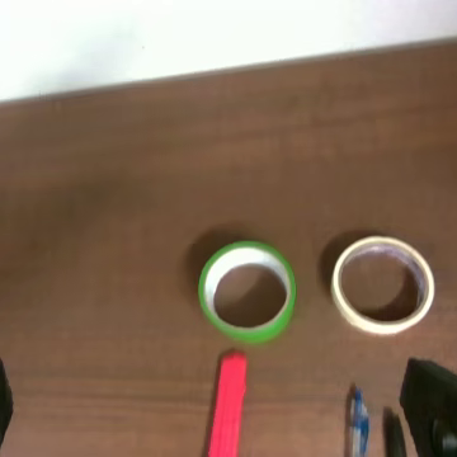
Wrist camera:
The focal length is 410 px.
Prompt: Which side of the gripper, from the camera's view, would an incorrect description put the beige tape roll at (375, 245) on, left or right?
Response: left

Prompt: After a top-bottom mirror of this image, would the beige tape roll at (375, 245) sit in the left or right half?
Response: right

